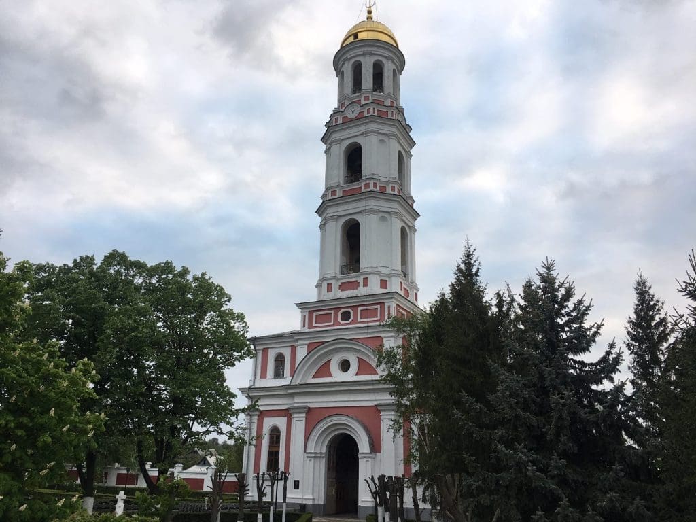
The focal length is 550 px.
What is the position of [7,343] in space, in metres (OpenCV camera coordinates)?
(-6.70, 1.62, 10.79)

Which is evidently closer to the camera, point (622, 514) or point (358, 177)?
point (622, 514)

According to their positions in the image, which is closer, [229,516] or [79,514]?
[79,514]

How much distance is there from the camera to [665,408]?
39.6 feet

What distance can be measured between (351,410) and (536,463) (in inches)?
538

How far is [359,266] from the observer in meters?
28.6

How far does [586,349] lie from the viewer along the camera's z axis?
44.8 ft

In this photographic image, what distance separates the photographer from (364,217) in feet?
94.4

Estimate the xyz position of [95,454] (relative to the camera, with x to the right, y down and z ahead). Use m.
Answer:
(-8.84, 6.77, 19.20)

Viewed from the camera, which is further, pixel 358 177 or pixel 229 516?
pixel 358 177

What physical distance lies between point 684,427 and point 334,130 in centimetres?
2405

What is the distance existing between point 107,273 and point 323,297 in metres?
11.0

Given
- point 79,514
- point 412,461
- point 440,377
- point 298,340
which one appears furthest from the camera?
point 298,340

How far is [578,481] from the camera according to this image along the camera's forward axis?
12.5 meters

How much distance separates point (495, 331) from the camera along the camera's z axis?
51.6ft

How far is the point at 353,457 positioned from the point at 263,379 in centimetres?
609

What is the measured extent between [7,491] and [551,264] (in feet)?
42.5

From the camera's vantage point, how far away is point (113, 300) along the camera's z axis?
20469mm

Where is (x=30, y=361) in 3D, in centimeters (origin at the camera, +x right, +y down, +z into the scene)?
(-610, 194, 1056)

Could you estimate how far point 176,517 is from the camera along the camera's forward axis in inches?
762

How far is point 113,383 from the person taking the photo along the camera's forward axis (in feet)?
61.7

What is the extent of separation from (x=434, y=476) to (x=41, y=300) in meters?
14.5

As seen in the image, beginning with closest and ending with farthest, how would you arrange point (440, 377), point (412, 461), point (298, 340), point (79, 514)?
point (79, 514)
point (440, 377)
point (412, 461)
point (298, 340)
